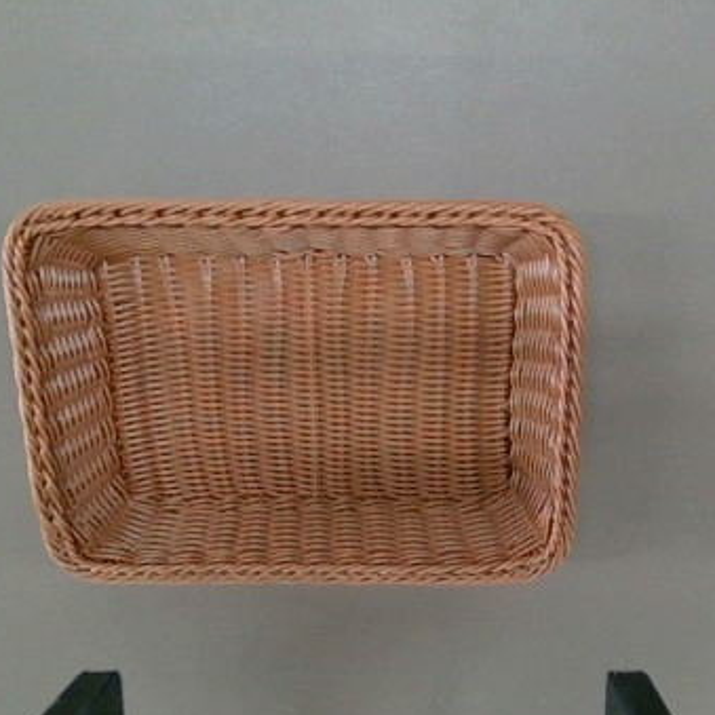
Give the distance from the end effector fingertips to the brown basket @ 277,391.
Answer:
408 millimetres
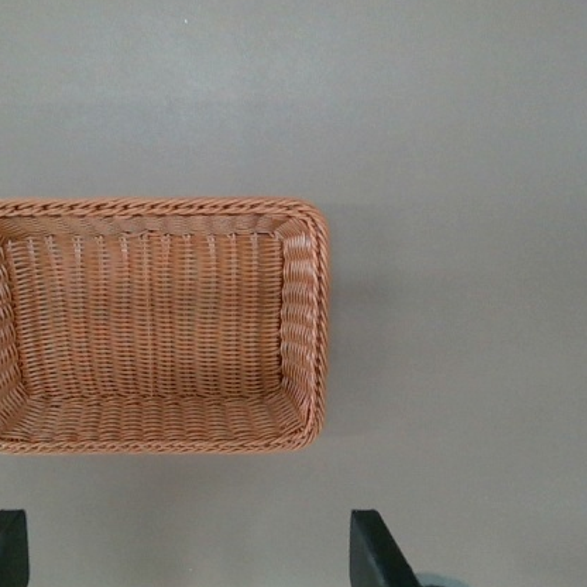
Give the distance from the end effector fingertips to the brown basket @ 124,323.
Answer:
411 millimetres
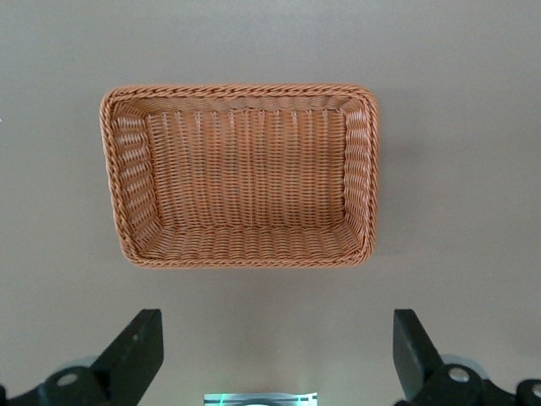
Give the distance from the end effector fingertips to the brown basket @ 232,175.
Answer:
410 millimetres
